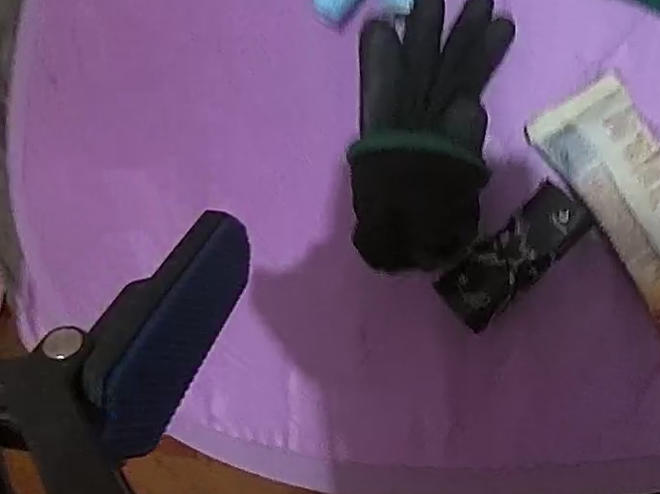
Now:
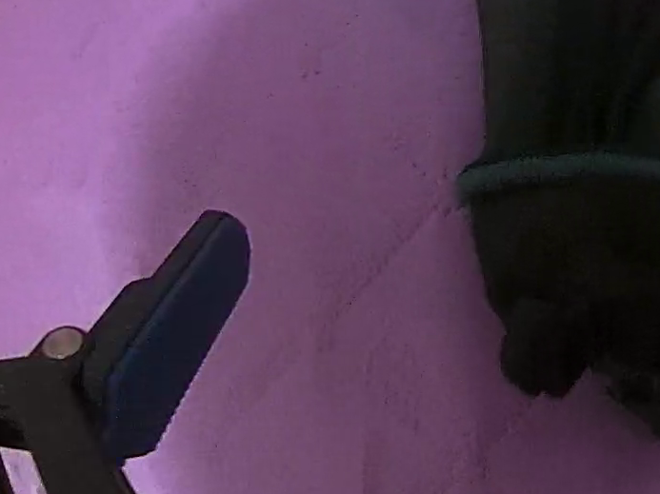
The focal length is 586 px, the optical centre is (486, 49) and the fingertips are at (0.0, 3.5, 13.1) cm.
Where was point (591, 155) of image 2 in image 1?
[406, 138]
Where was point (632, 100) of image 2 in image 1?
[440, 114]
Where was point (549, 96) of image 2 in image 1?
[390, 109]
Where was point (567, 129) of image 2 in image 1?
[399, 126]
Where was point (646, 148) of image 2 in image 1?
[441, 137]
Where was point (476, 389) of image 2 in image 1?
[361, 291]
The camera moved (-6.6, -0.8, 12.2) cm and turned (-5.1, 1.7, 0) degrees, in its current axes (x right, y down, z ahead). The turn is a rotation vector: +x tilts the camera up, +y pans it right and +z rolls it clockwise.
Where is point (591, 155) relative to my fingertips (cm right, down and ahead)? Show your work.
Match in image 1: (406, 138)
Lens distortion: small
Corrected for the turn = (406, 138) rotated by (5.1, -1.7, 0) degrees = (389, 85)
Shift in x = 389 − 591 = -202 px
Pixels from centre = 389 − 486 = -97 px
Depth = (focal length × move right − pixels from centre × move ahead) / shift = (586 × (-6.6) − (-97) × 12.2) / (-202) = (-3867.6 − (-1183.4)) / (-202) = -2684.2 / (-202) = 13.3 cm
Right of the camera = (x − centre x) × depth / focal length = (591 − 486) × 13.3 / 586 = 2.4 cm
Down from the camera = (y − centre y) × depth / focal length = (155 − 49) × 13.3 / 586 = 2.4 cm
Offset = (right, down, depth) − fingertips = (2.4, 2.4, 13.3) − (0.0, 3.5, 13.1) = (2.4, -1.1, 0.2) cm
Between the fingers? maybe
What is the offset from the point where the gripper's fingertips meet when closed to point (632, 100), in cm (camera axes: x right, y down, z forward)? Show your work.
Match in image 1: (440, 114)
Lens distortion: small
Corrected for the turn = (440, 114) rotated by (5.1, -1.7, 0) degrees = (423, 62)
Shift in x = 423 − 632 = -209 px
Pixels from centre = 423 − 486 = -63 px
Depth = (focal length × move right − pixels from centre × move ahead) / shift = (586 × (-6.6) − (-63) × 12.2) / (-209) = (-3867.6 − (-768.6)) / (-209) = -3099 / (-209) = 14.8 cm
Right of the camera = (x − centre x) × depth / focal length = (632 − 486) × 14.8 / 586 = 3.7 cm
Down from the camera = (y − centre y) × depth / focal length = (100 − 49) × 14.8 / 586 = 1.3 cm
Offset = (right, down, depth) − fingertips = (3.7, 1.3, 14.8) − (0.0, 3.5, 13.1) = (3.7, -2.2, 1.7) cm
Between the fingers? no
